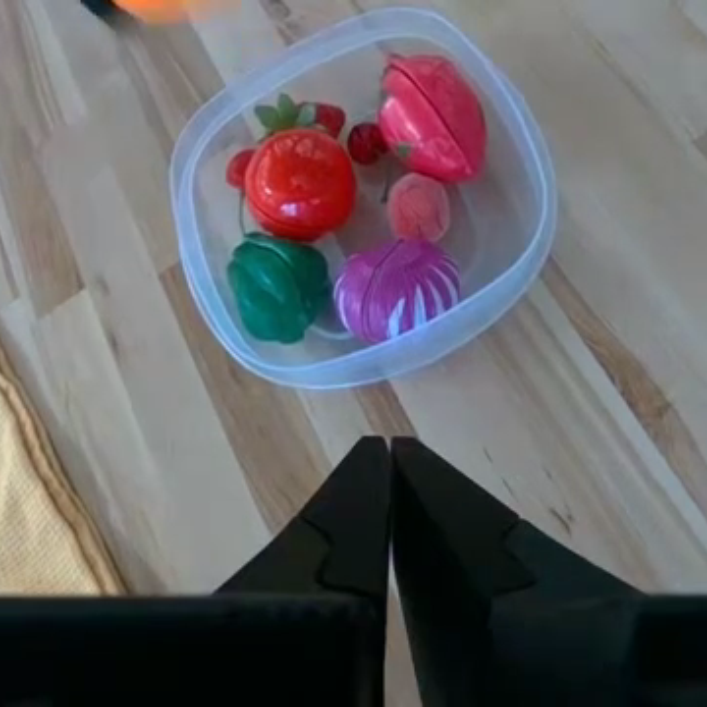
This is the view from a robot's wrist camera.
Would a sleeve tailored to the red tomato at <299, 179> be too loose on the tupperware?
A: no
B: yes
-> A
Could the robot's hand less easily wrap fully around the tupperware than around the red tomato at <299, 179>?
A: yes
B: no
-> A
